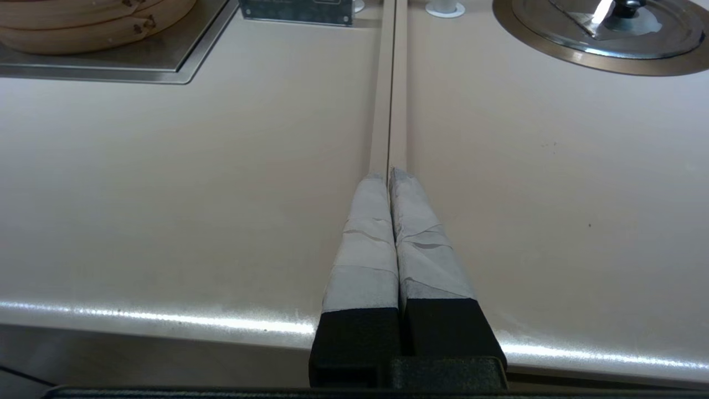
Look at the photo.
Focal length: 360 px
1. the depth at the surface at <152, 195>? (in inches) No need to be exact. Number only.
12
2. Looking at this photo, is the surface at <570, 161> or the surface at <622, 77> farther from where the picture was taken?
surface at <622, 77>
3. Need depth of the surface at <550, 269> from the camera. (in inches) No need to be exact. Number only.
10
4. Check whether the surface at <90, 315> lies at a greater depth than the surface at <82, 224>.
no
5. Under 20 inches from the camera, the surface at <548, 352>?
yes
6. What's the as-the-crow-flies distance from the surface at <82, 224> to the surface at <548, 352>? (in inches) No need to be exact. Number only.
14
